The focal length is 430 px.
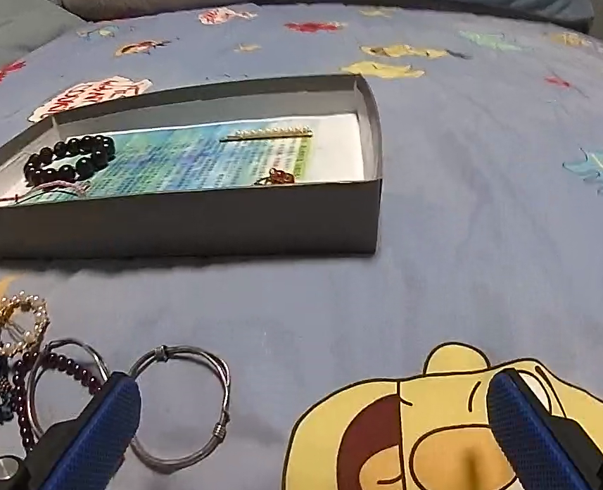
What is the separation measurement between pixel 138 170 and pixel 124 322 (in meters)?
0.152

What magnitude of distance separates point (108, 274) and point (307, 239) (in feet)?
0.323

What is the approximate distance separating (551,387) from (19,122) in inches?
22.22

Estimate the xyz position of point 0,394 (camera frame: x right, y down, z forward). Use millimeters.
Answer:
(-134, 65, 149)

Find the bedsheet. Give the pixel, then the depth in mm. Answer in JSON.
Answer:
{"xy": [456, 254], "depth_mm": 187}

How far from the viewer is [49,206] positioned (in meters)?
0.187

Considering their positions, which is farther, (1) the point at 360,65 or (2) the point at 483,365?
(1) the point at 360,65

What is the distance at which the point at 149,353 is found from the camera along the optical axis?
159mm

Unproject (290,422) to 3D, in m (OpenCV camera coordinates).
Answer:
(-0.004, 0.059, 0.135)

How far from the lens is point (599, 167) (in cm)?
26.4

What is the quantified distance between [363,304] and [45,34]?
1209 millimetres

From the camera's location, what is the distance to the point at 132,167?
0.298 metres

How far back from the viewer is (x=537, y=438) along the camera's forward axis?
0.076 m

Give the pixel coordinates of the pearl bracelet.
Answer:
[17,321]

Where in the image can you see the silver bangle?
[181, 409]

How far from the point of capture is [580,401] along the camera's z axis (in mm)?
127

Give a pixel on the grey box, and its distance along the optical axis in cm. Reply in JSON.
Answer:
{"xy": [146, 236], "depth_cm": 19.5}

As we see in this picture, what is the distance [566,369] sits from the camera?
0.136m

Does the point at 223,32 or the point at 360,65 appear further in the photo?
the point at 223,32

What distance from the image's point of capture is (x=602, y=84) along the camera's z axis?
47.3 cm
